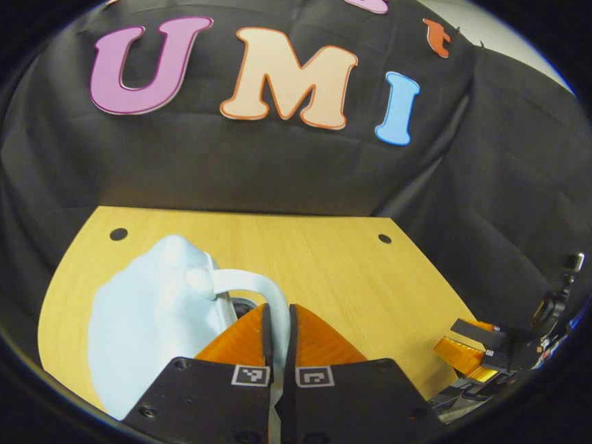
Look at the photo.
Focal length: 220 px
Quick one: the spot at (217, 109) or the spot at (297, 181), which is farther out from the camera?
the spot at (297, 181)

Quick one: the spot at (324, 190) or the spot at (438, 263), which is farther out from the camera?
the spot at (438, 263)

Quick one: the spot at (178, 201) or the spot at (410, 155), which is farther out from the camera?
the spot at (410, 155)

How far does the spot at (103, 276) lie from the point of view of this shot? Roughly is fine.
32 cm

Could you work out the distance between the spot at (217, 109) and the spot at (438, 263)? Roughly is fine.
114 cm

